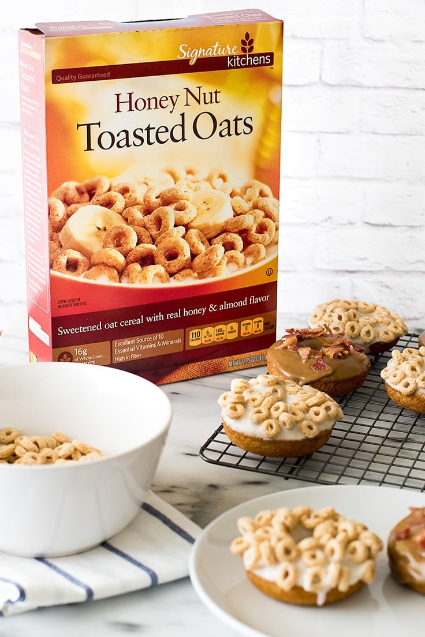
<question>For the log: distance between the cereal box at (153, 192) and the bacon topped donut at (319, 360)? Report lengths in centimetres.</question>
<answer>approx. 19 centimetres</answer>
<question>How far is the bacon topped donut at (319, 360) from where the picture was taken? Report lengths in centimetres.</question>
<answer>approx. 106 centimetres</answer>
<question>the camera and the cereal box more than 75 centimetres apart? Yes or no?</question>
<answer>yes</answer>
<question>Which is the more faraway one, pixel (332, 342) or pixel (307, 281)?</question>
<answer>pixel (307, 281)</answer>
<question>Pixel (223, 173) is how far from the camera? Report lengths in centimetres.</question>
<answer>approx. 111 centimetres</answer>
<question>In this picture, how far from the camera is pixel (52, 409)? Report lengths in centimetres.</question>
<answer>approx. 97 centimetres</answer>
